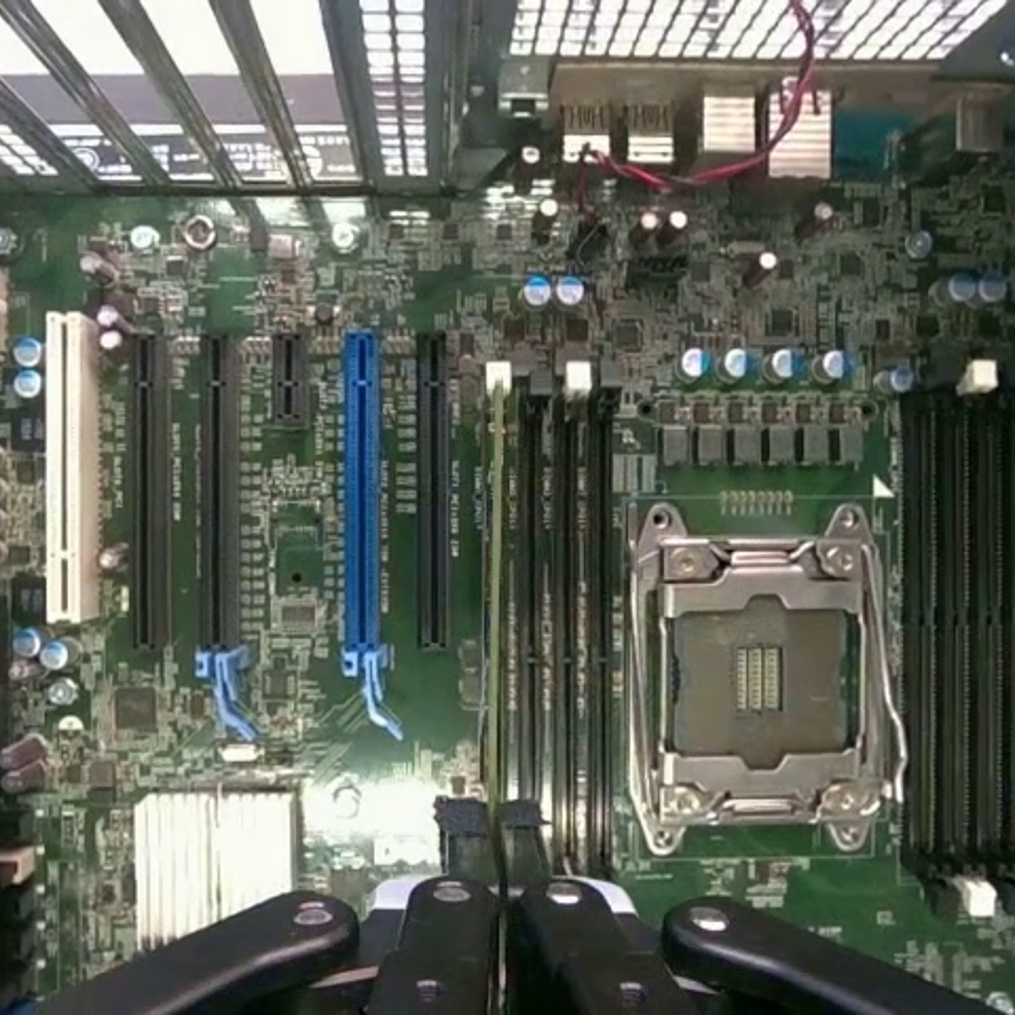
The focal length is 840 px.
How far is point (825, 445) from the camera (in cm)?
24.1
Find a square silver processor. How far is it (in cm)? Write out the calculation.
Pixel: (762, 709)
Edge pixels: (762, 537), (768, 823)
Apparent span = sqrt((768 - 762)^2 + (823 - 537)^2) = 286 px
Actual span ≈ 8.3 cm
Distance = focal length * actual span / apparent span = 840 * 8.3 / 286 = 24.4 cm
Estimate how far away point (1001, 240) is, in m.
0.249
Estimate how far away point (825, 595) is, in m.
0.239
